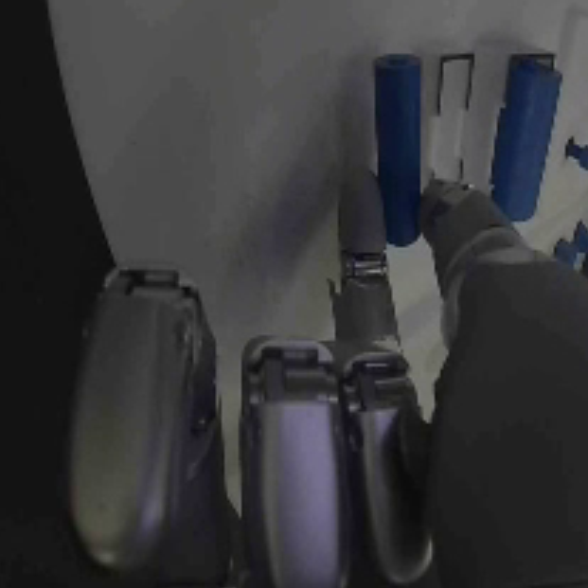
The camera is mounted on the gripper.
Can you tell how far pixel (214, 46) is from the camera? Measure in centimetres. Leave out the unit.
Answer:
10.2
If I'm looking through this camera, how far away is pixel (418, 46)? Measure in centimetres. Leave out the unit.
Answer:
13.1
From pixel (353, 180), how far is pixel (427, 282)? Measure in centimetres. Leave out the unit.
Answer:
8.4
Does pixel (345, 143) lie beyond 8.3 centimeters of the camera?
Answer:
yes
